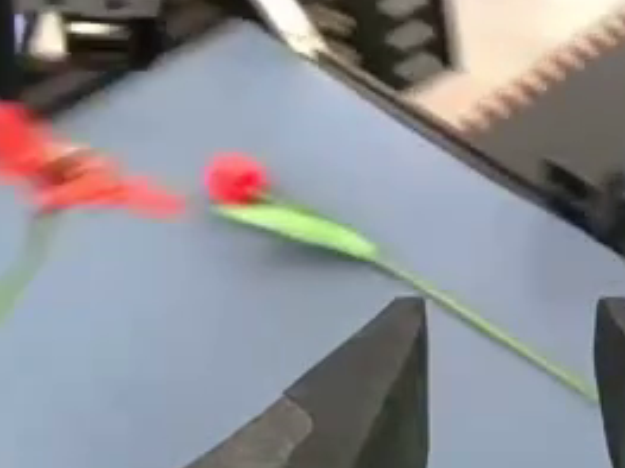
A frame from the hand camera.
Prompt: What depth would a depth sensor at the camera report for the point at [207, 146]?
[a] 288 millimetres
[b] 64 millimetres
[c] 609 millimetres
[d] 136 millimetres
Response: [c]

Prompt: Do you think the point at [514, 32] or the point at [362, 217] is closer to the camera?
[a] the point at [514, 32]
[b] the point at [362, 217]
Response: [b]

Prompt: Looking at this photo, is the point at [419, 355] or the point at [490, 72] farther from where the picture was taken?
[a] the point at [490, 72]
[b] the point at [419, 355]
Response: [a]

